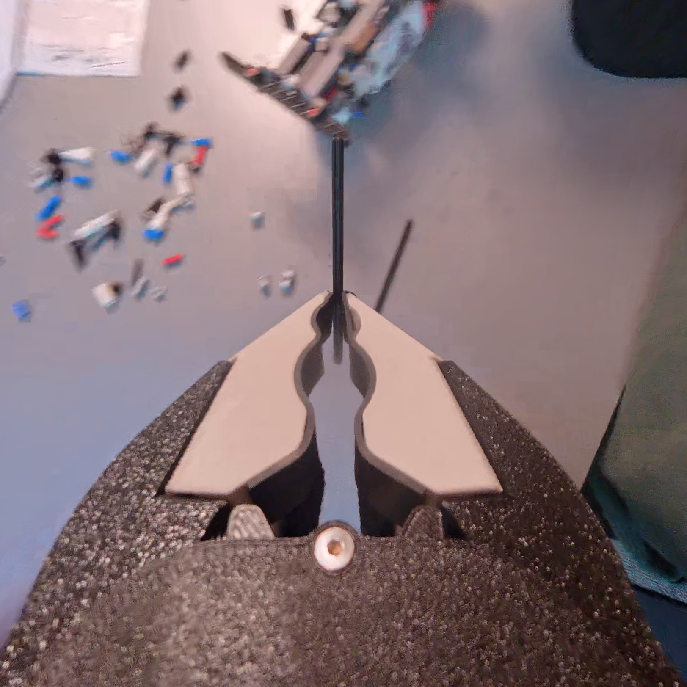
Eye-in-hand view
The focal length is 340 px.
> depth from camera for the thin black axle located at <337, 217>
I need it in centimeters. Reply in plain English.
Its depth is about 14.1 centimeters.
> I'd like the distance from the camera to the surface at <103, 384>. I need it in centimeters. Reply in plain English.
Approximately 27.8 centimeters.
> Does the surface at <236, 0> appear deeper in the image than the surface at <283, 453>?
yes
